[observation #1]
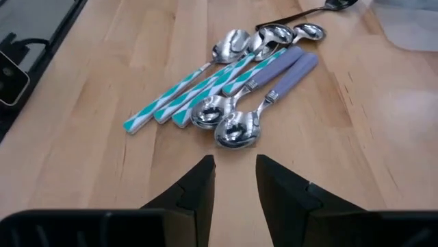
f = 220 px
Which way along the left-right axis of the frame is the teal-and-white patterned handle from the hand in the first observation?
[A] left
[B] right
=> A
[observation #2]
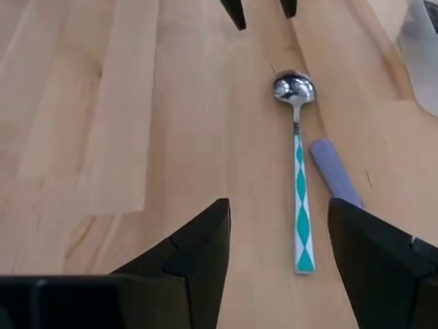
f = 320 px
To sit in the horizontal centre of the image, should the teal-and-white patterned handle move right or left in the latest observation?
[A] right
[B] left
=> B
